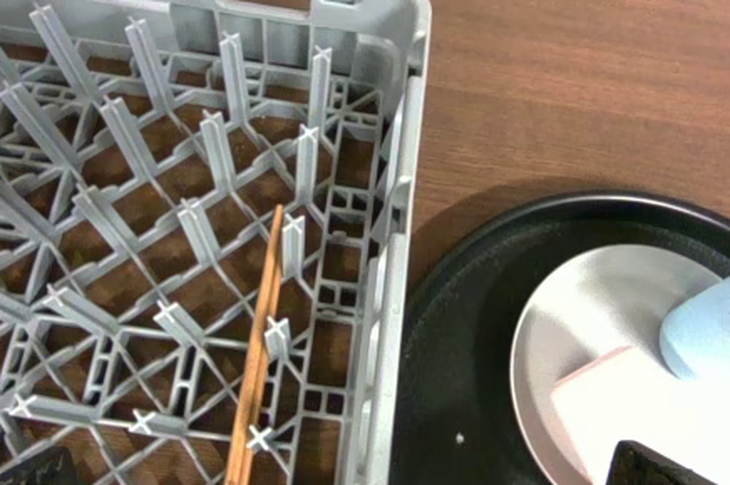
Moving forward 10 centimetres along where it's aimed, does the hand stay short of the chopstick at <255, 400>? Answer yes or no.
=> Yes.
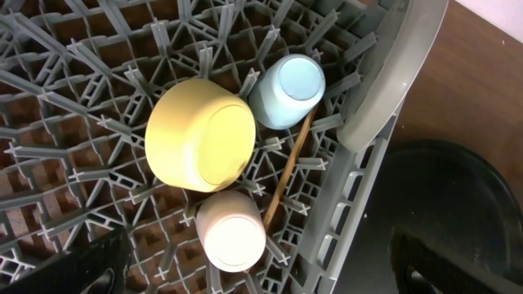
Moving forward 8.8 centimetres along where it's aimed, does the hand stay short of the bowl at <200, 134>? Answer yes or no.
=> Yes.
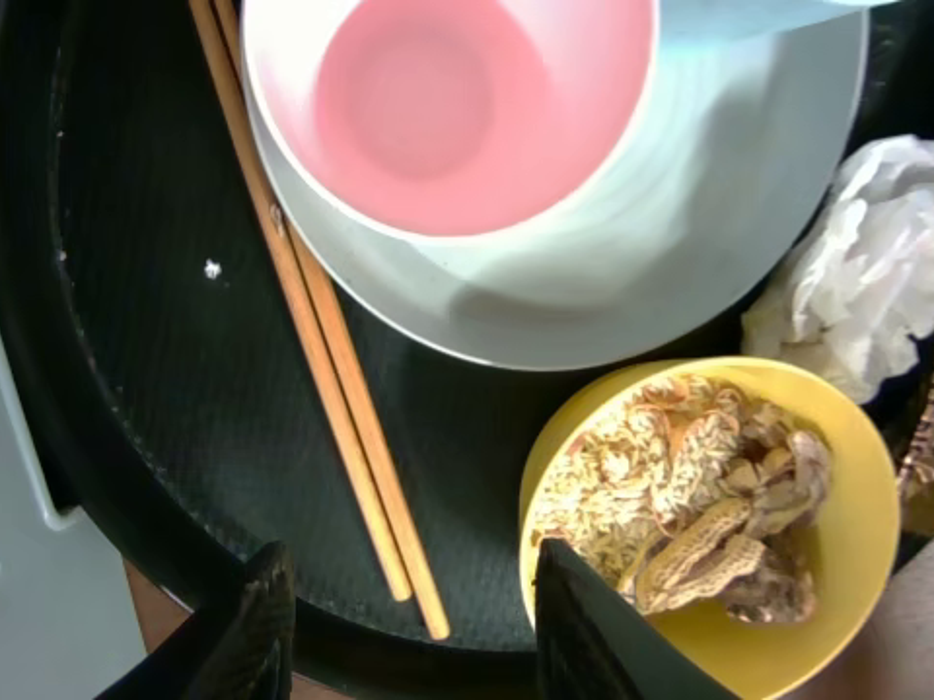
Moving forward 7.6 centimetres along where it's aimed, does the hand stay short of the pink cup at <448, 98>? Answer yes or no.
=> Yes.
